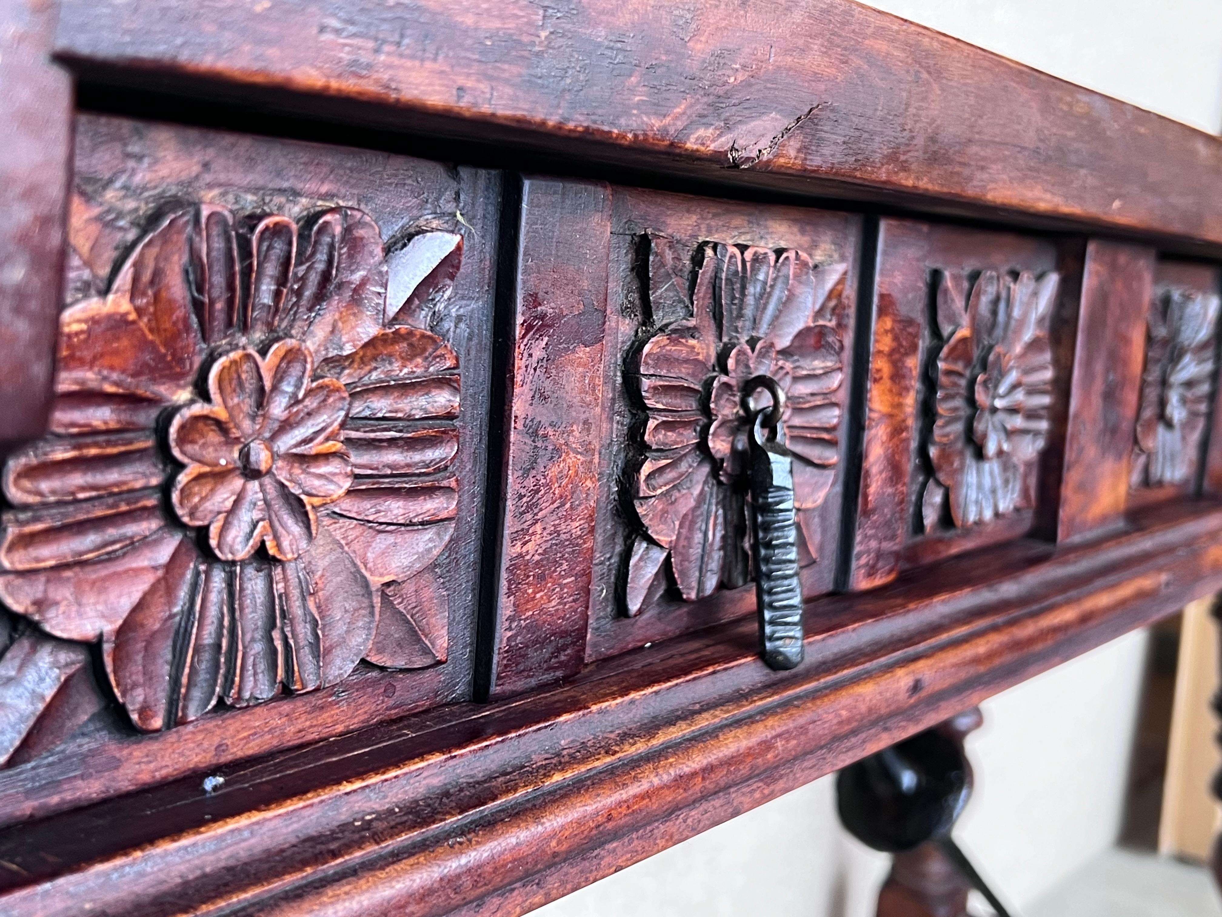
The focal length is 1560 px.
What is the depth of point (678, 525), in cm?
32.0
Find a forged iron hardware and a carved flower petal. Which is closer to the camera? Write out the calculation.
Forged iron hardware: at (772, 529), depth ≈ 31.8 cm
Carved flower petal: at (157, 642), depth ≈ 25.0 cm
Comparison: 25.0 < 31.8
Answer: carved flower petal
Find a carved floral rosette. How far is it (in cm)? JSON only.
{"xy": [706, 406], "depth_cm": 31.9}
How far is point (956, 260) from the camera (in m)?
0.39
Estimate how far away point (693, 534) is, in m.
0.32
